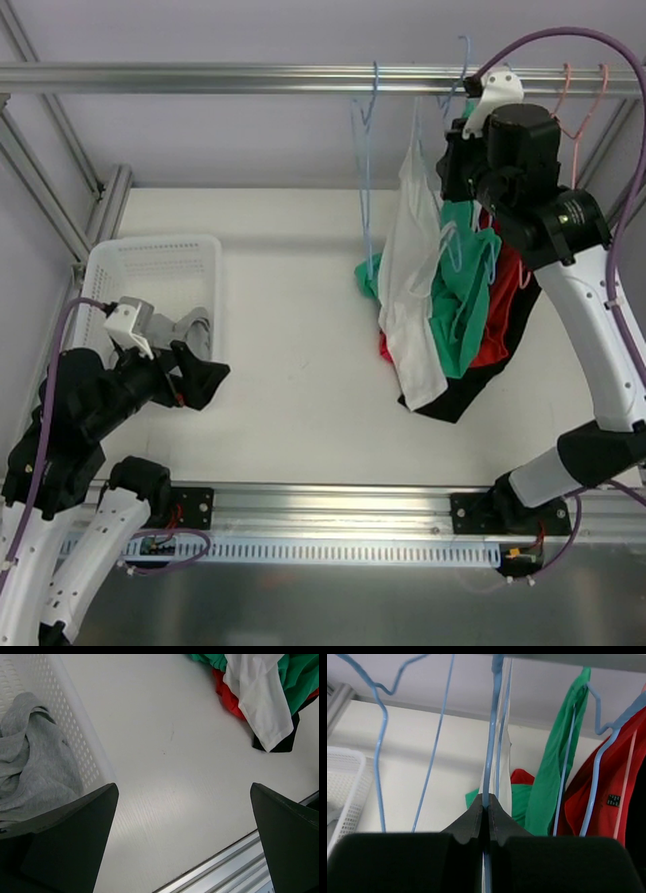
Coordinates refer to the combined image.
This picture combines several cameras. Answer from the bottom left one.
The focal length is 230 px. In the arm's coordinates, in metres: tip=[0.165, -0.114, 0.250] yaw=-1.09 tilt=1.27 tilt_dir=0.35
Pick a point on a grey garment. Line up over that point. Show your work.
Grey garment: pixel (27, 763)
Where the gripper would land: (127, 821)
Offset right in the image ≈ -0.136 m
Offset up in the image ≈ 0.056 m
Image right, in the arm's axes = (cos(yaw), sin(yaw)) = (cos(-1.09), sin(-1.09)) = (0.462, -0.887)
Image up, in the arm's axes = (-sin(yaw), cos(yaw)) = (0.887, 0.462)
Move = offset right × image right + offset up × image up = -0.136 × (0.462, -0.887) + 0.056 × (0.887, 0.462) = (-0.013, 0.147) m
Target = tip + move = (0.165, -0.114) + (-0.013, 0.147) = (0.152, 0.033) m
Length of the move = √((-0.013)² + 0.147²) = 0.148 m
Already lined up (within 0.02 m)? 0.148 ≥ 0.02, so no
